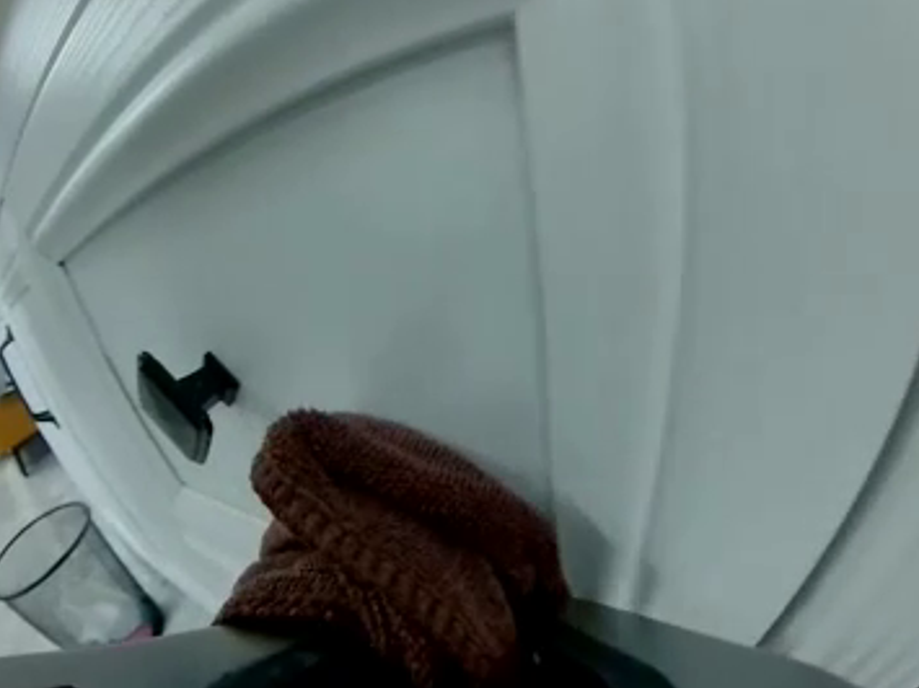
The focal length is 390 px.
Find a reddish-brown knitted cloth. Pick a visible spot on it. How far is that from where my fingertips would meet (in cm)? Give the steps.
Where the fingertips would meet: pixel (416, 577), depth ≈ 10.7 cm
Reddish-brown knitted cloth: pixel (394, 544), depth ≈ 6.6 cm
Forward = object depth - fingertip depth = 6.6 - 10.7 = -4.1 cm
Right of the fingertips ≈ -0.1 cm
Down from the fingertips ≈ -2.7 cm
Distance = sqrt(forward^2 + right^2 + down^2) = sqrt((-4.1)^2 + (-0.1)^2 + (-2.7)^2) = 4.9 cm
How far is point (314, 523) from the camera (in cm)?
6.7
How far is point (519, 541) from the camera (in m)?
0.07
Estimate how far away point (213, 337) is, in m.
0.09
